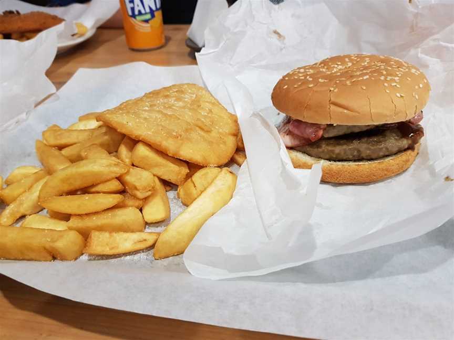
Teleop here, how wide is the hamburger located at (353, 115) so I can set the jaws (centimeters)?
I'd put it at 10.1 cm.
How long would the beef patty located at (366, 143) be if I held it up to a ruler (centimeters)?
It measures roughly 9.2 cm.
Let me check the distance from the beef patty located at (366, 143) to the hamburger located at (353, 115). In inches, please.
~1.1 in
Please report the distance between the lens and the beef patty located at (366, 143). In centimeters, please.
Maybe 45.3 cm.
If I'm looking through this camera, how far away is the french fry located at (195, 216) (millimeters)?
Close to 402 mm.
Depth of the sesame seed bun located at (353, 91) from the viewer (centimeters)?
44.1 cm or so.
